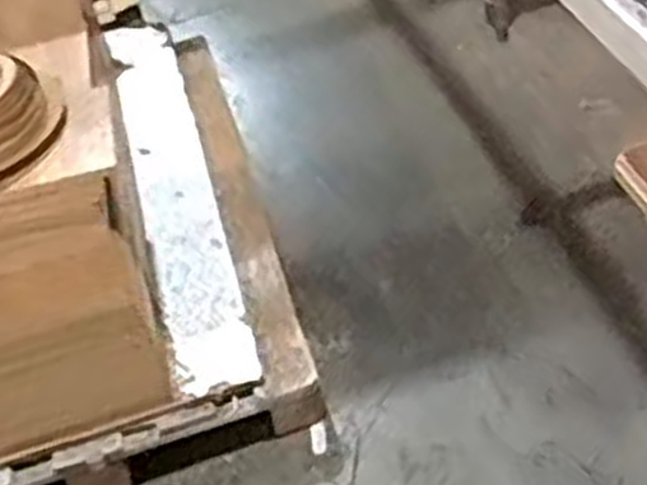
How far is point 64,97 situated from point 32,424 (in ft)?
1.825

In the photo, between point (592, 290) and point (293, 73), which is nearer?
point (592, 290)

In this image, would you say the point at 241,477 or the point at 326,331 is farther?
the point at 326,331

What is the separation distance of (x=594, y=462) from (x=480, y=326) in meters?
0.367

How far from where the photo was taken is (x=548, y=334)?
1977 mm

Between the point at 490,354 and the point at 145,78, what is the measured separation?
118.8 cm

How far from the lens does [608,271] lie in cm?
202.5

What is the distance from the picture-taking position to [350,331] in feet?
6.682

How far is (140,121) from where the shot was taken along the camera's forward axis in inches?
96.10

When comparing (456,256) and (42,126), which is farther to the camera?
(456,256)

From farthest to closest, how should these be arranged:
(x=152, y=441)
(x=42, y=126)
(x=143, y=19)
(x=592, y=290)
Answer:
(x=143, y=19)
(x=592, y=290)
(x=152, y=441)
(x=42, y=126)

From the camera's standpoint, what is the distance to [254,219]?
214.9 cm

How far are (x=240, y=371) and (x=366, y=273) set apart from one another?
438mm

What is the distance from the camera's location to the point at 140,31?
2.698 meters

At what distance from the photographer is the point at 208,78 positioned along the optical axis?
2.528m

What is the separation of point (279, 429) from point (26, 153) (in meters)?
0.694

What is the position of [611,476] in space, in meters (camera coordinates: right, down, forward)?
(0.502, 0.406, 1.727)

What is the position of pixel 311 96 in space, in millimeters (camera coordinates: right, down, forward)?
(-32, -410, 2764)

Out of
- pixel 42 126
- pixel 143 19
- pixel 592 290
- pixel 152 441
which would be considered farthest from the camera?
pixel 143 19

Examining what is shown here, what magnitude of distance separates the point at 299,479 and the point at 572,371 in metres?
0.562

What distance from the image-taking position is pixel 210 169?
7.288ft

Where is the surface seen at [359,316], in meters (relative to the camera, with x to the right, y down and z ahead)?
(0.078, 0.150, 2.069)

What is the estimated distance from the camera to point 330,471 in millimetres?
1862
